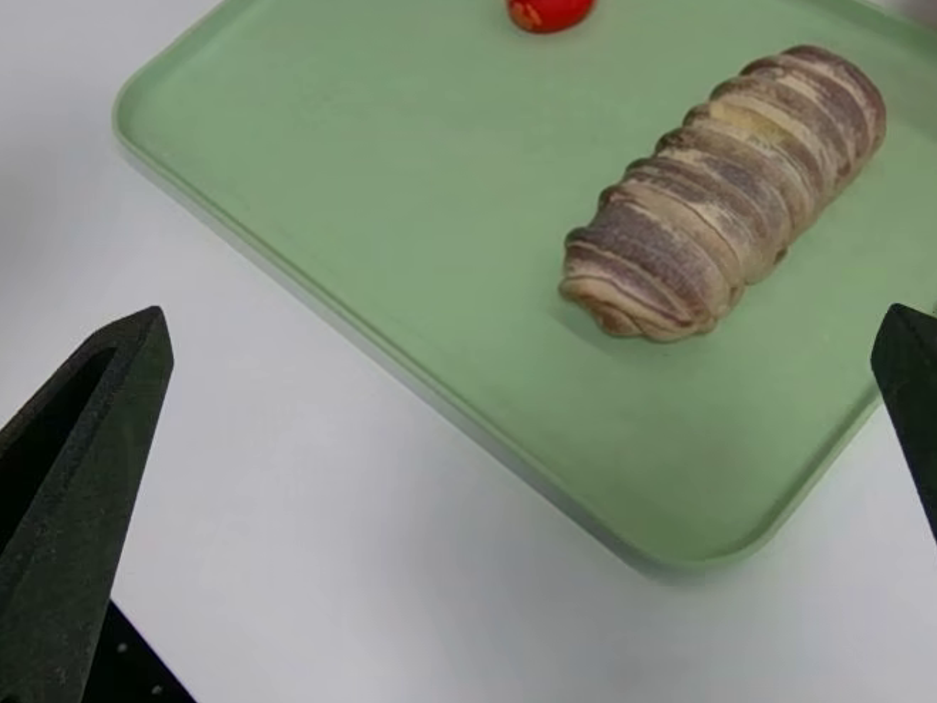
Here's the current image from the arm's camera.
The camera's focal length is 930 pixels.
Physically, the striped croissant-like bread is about 147 millimetres in length.
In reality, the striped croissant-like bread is 66 millimetres wide.
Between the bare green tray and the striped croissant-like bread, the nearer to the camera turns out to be the striped croissant-like bread.
